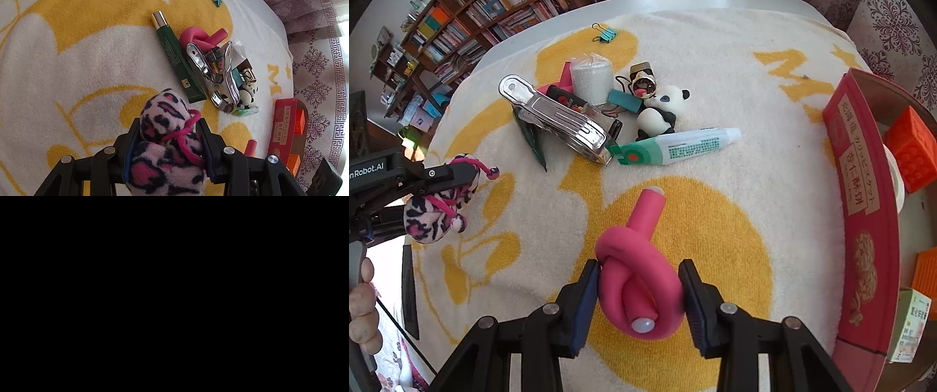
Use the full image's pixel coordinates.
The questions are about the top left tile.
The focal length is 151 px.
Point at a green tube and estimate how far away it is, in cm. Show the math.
Location: (174, 54)
Edges: (156, 11), (199, 101)
Apparent span = √((199 - 156)² + (101 - 11)²) = 100 px
True span ≈ 12.9 cm
Depth = focal length × true span / apparent span = 151 × 12.9 / 100 = 19.5 cm
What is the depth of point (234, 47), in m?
0.190
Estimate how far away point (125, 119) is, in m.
0.156
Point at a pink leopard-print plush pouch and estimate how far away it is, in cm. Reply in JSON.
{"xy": [165, 157], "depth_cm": 7.9}
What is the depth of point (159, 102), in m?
0.102
